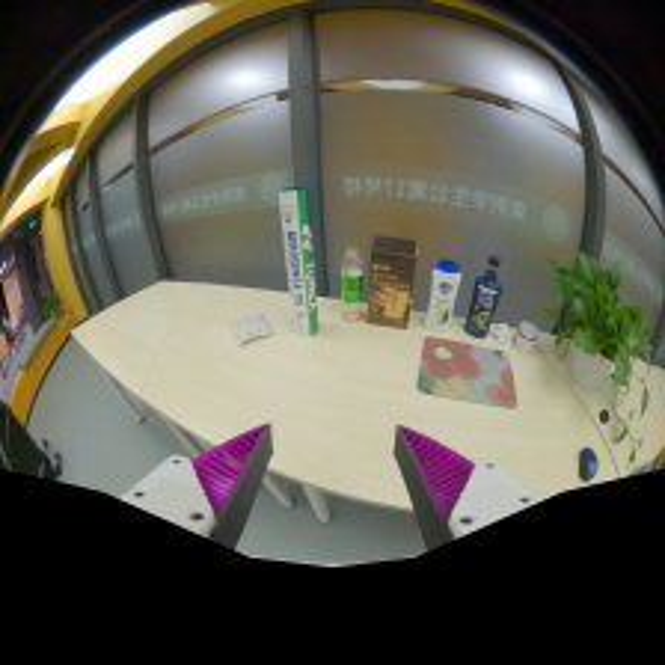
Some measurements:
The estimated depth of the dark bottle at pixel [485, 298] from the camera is 0.599 m.
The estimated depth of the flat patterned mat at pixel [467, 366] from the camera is 0.580 m.
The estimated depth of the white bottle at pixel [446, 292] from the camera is 0.629 m.
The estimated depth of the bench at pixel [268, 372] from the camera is 0.603 m.
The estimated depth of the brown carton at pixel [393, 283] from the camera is 0.649 m.
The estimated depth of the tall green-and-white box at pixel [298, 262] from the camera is 0.582 m.
